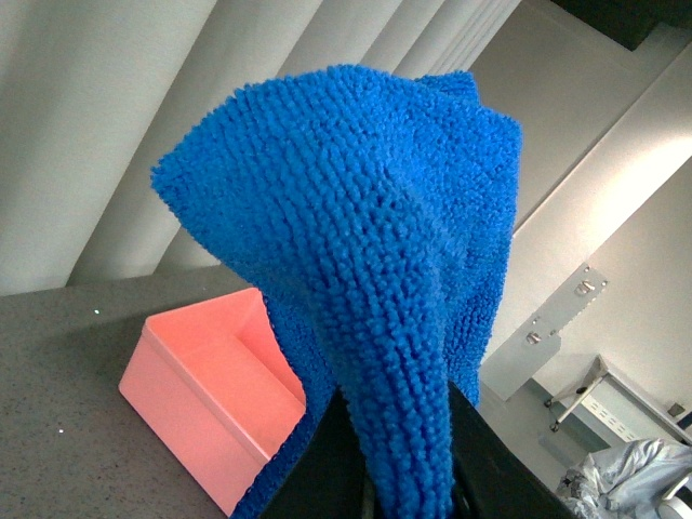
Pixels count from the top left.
the point at (24, 271)/the point at (357, 182) closer to camera - the point at (357, 182)
the point at (201, 422) depth - 444 millimeters
depth at the point at (107, 137) - 436 millimeters
